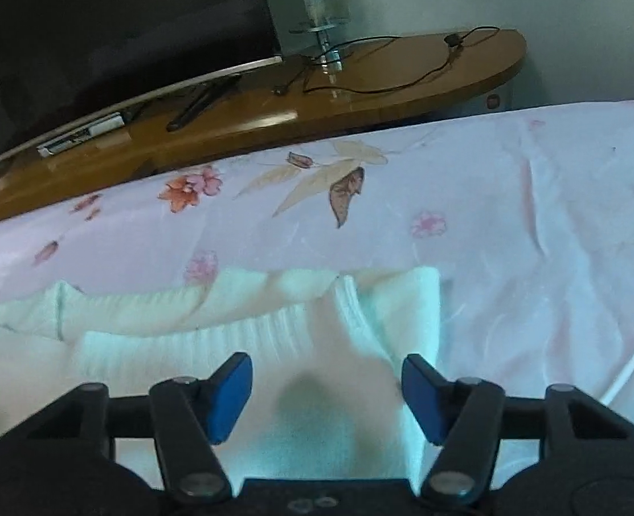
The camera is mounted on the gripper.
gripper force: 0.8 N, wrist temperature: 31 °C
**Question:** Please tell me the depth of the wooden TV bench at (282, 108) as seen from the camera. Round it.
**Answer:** about 28 in

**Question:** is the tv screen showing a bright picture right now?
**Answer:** no, the screen is dark

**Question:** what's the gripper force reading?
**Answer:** the gripper force is 0.8 N.

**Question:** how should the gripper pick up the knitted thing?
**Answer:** pinch a fold gently and lift slowly

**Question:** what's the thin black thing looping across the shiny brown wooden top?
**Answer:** it's a black cable.

